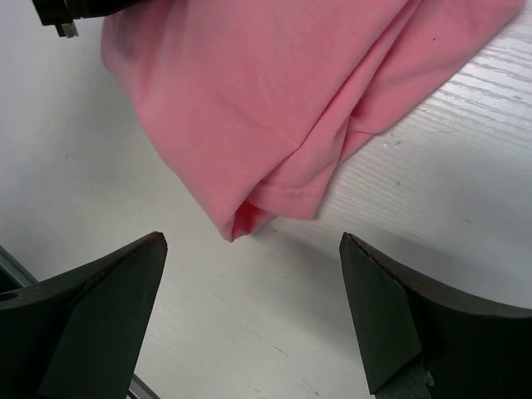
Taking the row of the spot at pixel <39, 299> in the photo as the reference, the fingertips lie above it.
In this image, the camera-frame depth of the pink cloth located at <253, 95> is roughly 0.196 meters.
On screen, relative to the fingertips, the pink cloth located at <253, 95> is higher.
